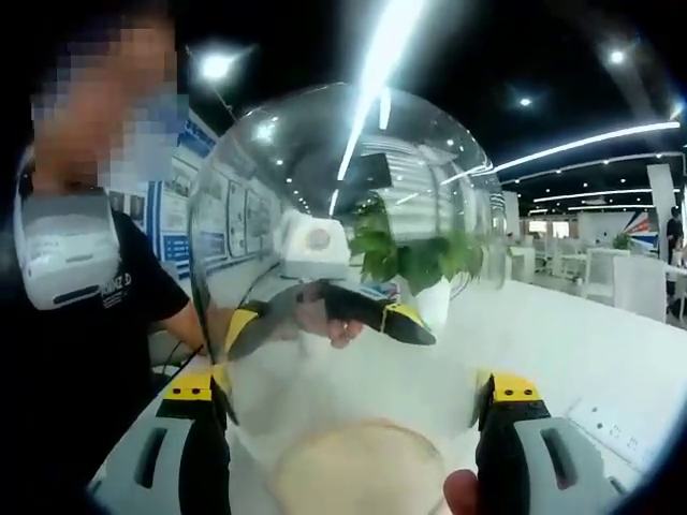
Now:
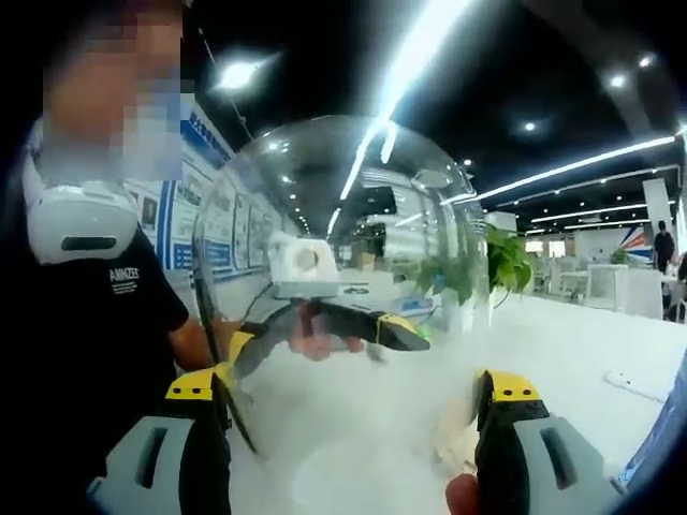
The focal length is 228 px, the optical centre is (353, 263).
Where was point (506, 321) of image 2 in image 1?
[473, 312]
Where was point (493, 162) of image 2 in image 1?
[490, 138]
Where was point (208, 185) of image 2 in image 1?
[195, 174]
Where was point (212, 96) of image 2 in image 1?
[193, 87]
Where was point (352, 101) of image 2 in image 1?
[336, 76]
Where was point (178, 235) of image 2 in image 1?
[168, 227]
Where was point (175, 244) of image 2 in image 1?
[165, 236]
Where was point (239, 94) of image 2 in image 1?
[222, 83]
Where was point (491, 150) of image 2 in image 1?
[486, 127]
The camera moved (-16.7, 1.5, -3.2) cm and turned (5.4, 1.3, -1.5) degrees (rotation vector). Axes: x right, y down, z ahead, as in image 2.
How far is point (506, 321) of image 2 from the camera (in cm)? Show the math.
Same point in image 1: (473, 312)
Lens distortion: too large to triangulate
Depth by eye ≈ 59.1 cm
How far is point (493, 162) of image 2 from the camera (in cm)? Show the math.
Same point in image 1: (490, 138)
Lens distortion: too large to triangulate
Depth by eye ≈ 289.6 cm
